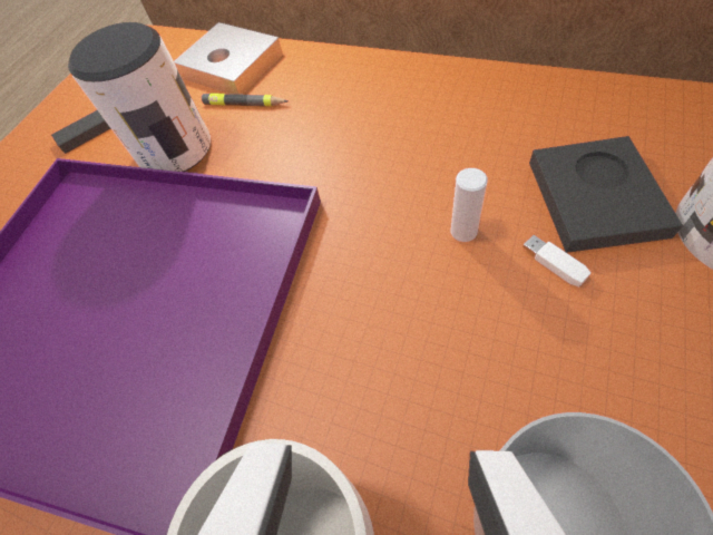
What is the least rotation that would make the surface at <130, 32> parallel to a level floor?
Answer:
0 deg.
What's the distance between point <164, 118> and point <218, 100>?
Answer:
103 millimeters.
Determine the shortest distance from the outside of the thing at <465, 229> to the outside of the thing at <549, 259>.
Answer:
35 millimeters.
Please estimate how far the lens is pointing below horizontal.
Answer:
58 deg.
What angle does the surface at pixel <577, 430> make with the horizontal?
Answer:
89 deg.
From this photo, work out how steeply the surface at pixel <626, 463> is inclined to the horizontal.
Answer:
88 deg.
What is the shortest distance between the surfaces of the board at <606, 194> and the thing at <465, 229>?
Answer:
58 millimeters.
